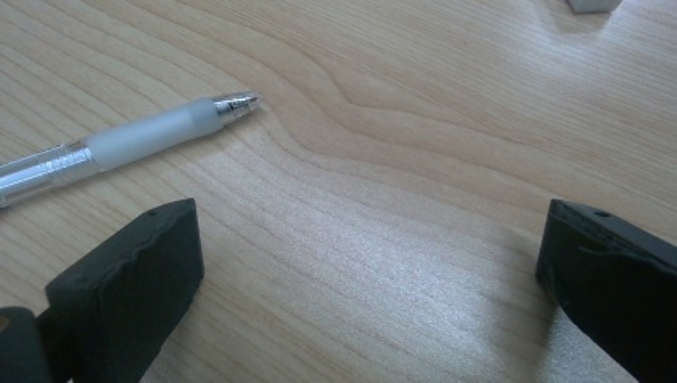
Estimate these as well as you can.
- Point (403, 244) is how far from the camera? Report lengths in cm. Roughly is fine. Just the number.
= 10
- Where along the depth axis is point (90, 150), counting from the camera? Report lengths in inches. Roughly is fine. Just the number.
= 4
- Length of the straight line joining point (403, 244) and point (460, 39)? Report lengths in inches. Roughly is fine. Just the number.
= 4
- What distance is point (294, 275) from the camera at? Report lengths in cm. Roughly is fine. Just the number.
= 10
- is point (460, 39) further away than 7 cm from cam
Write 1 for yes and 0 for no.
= 1
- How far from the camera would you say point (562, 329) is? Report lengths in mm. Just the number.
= 90
